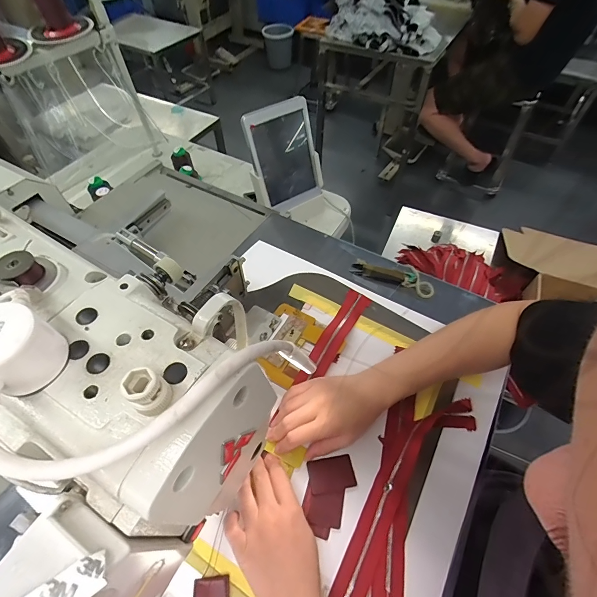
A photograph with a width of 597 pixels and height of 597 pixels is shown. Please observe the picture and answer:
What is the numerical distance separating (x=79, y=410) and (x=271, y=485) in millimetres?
233

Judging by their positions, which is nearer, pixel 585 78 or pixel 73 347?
pixel 73 347

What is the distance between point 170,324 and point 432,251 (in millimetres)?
781

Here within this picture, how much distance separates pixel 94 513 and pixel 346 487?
0.283 m

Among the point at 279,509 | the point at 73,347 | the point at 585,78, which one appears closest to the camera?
the point at 73,347

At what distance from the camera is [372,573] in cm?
34.3

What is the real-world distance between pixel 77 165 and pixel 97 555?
0.945 m

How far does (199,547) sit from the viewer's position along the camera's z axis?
0.349 m

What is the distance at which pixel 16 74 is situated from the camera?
2.219 feet

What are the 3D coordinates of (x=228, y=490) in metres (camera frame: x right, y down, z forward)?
(-0.069, 0.187, 0.332)

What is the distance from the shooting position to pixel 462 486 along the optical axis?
0.394 metres

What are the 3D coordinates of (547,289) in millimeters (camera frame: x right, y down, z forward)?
(586, -22, 801)

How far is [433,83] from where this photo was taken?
161.1 cm

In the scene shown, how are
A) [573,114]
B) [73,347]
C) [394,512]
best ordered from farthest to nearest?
[573,114] > [394,512] > [73,347]

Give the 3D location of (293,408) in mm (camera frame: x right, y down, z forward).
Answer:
(-5, 125, 387)

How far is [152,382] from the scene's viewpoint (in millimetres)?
162

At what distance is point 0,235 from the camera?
0.837ft

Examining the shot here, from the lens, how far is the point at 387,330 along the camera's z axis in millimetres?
500

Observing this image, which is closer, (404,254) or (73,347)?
(73,347)

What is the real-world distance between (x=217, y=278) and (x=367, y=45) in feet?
4.979

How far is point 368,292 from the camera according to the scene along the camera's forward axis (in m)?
0.539

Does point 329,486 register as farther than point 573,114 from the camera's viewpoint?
No

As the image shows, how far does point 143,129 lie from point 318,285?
0.743 metres
